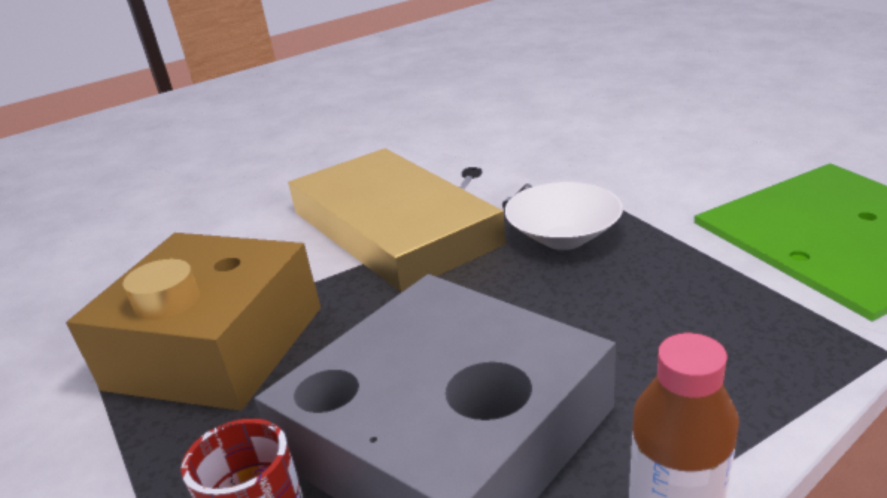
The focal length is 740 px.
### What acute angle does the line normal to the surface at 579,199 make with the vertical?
45 degrees

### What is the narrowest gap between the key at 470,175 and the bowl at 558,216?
0.102 m

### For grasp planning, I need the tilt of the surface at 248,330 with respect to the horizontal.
90 degrees

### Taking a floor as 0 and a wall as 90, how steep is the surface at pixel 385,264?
90 degrees

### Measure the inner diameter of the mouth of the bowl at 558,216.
0.100 m

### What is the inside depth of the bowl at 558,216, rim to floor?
0.030 m

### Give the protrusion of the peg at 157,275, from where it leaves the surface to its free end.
0.021 m

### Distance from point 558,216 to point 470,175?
0.145 m

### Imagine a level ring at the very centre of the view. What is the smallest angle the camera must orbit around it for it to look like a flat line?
30 degrees

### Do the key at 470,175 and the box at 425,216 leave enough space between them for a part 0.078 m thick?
nope

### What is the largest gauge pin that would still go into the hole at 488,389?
0.051 m

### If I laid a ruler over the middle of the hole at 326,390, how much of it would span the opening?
0.038 m

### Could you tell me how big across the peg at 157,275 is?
0.043 m

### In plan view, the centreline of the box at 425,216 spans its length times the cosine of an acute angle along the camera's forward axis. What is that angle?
31 degrees

